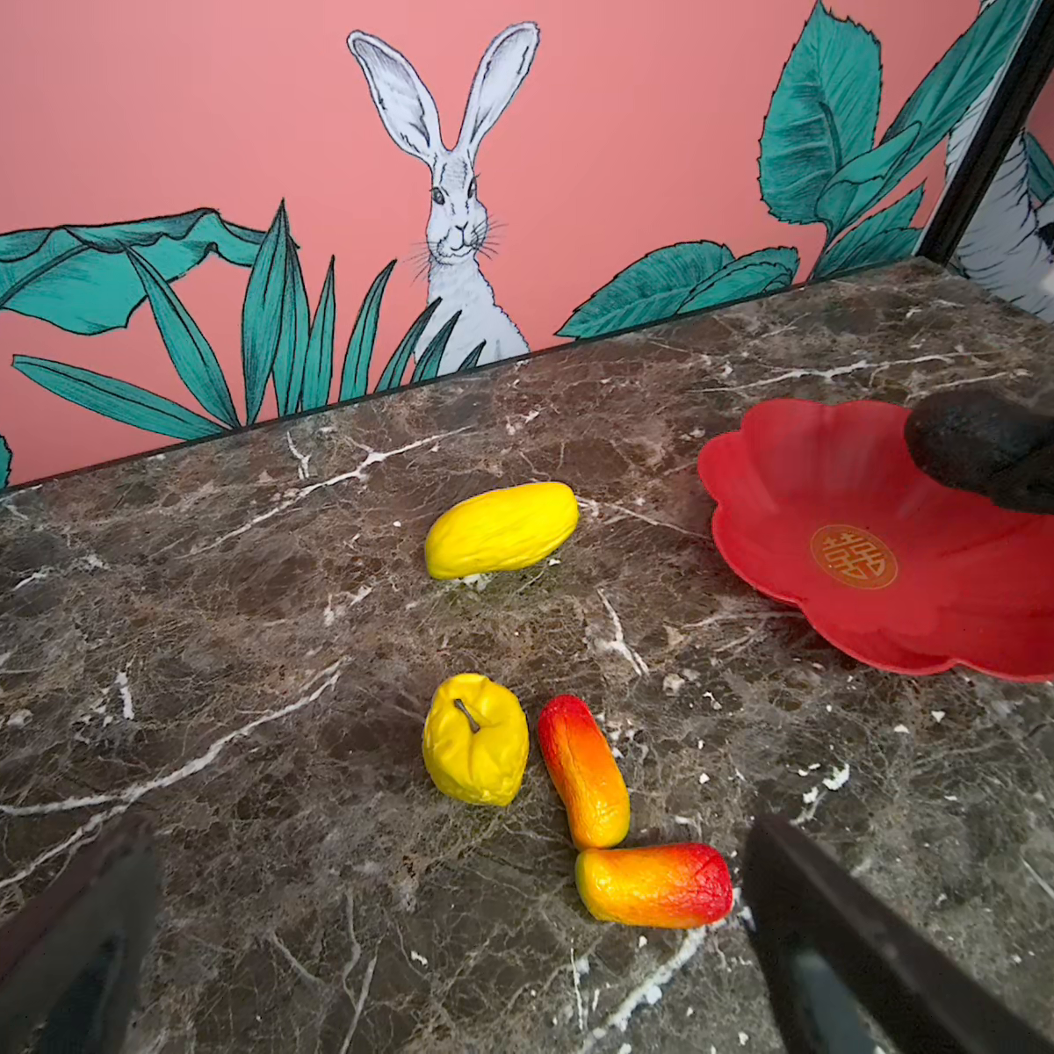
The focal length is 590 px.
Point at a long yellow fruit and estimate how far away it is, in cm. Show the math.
Pixel: (502, 529)
Edge pixels: (426, 544), (578, 516)
Apparent size = sqrt((578 - 426)**2 + (544 - 516)**2) = 155 px
Real size ~ 11.8 cm
Distance = focal length * real size / apparent size = 590 * 11.8 / 155 = 44.9 cm
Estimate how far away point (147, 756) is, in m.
0.388
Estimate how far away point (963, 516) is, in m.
0.457
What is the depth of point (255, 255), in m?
0.538
